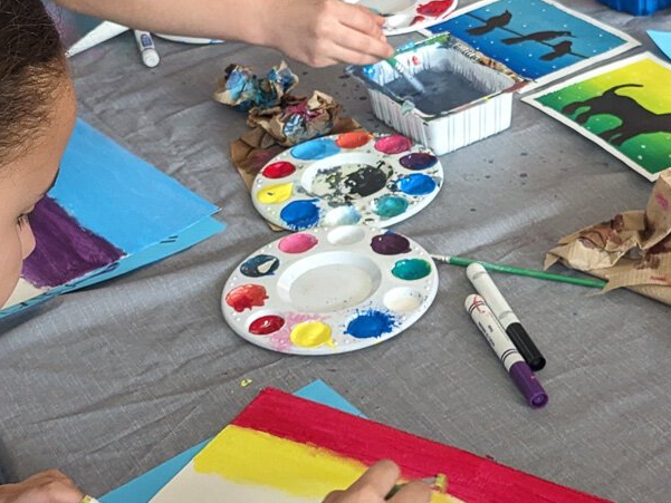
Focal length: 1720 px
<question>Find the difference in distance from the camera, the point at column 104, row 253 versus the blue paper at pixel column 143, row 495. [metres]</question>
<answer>0.2 meters</answer>
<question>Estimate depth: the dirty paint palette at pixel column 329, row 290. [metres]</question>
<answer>1.3 meters</answer>
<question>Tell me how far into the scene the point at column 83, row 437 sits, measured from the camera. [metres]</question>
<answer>1.2 meters</answer>
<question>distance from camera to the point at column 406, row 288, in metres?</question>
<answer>1.3 meters</answer>
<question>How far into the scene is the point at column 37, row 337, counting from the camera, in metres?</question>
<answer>1.3 meters</answer>
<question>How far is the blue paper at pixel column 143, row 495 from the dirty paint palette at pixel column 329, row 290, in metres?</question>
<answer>0.2 meters</answer>
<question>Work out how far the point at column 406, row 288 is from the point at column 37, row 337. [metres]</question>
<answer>0.3 meters</answer>
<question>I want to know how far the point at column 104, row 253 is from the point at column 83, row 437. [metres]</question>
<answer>0.2 meters</answer>
